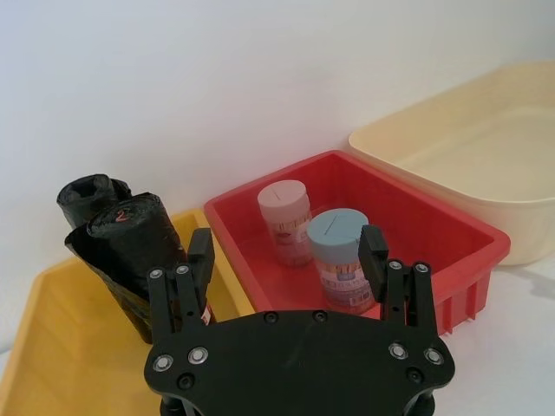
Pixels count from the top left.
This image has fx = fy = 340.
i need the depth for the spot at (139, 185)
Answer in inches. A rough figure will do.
14 inches
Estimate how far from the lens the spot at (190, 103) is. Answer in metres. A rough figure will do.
0.35 metres
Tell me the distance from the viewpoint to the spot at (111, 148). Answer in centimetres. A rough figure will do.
33 centimetres
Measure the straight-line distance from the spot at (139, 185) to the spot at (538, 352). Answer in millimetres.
376 millimetres
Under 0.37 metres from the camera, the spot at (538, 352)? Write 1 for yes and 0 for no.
1
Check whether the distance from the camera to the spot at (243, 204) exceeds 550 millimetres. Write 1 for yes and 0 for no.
0
